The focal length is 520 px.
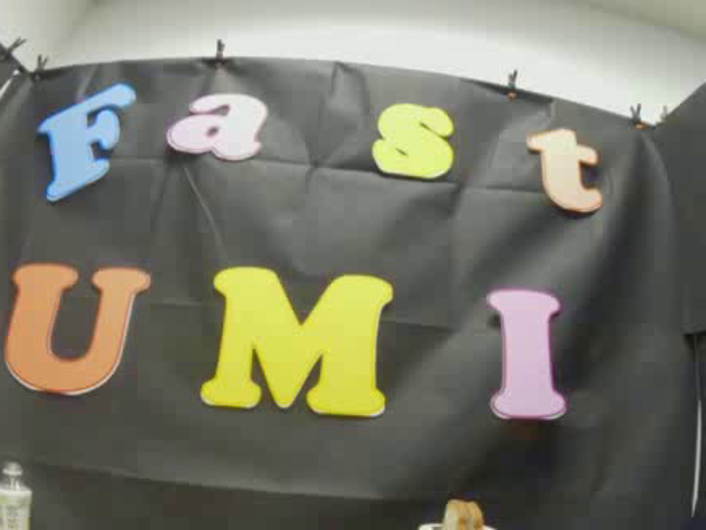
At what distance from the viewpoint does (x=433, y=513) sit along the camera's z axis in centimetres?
85.7

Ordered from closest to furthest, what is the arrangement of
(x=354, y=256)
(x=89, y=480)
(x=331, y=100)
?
(x=89, y=480) → (x=354, y=256) → (x=331, y=100)

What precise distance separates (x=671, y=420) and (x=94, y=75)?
1751 millimetres

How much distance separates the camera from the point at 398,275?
1065 millimetres

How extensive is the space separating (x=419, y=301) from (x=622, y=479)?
61.7cm

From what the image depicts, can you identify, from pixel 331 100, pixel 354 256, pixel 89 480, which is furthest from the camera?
pixel 331 100

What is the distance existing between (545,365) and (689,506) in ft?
1.714

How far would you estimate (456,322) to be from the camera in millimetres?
1037

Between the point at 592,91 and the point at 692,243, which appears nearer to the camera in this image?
the point at 692,243

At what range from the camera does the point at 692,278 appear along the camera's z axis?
106.5 centimetres

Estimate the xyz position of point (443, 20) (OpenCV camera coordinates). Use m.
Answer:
(0.246, -0.876, 1.395)

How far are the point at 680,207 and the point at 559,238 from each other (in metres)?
0.378

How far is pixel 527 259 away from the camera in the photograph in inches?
43.95

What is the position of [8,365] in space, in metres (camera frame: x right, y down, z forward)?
(-0.717, 0.186, 0.890)

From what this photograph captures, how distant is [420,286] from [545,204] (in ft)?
1.318

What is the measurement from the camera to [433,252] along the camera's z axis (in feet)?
3.606

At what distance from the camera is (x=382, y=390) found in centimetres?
95.8

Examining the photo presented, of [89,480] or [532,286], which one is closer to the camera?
[89,480]

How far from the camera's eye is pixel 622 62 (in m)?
1.372

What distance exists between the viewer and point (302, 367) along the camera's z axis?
0.961 meters

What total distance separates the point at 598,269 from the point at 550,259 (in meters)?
0.115

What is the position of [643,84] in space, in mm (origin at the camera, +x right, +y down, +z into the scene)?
(873, -722, 1371)

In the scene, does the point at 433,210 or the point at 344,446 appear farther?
the point at 433,210
